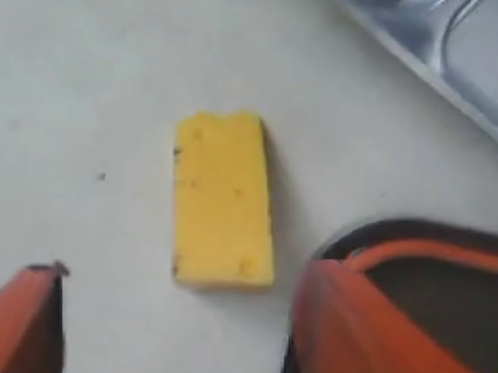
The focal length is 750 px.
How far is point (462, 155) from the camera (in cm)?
28.0
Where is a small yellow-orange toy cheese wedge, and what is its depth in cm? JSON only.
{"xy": [222, 222], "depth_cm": 25.4}
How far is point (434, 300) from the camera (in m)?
0.280
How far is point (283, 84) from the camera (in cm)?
28.2
